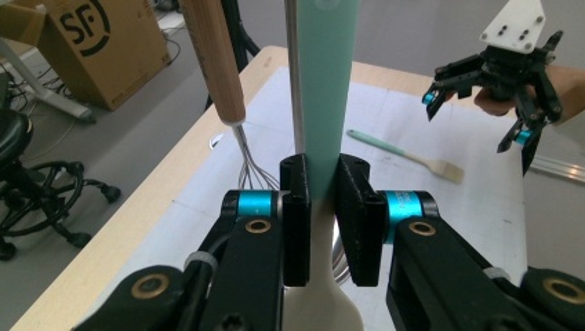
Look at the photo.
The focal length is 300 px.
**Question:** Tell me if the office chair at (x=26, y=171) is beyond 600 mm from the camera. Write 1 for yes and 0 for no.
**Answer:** 1

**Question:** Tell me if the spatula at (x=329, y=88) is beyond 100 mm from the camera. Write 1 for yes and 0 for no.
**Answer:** 0

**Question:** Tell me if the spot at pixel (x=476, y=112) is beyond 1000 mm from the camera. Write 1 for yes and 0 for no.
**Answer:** 0

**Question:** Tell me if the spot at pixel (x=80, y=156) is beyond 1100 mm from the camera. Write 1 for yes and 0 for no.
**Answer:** 1

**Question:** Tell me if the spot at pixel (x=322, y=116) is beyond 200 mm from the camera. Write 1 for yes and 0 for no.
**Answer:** 0

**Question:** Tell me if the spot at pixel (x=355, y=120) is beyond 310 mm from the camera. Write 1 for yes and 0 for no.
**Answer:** 1

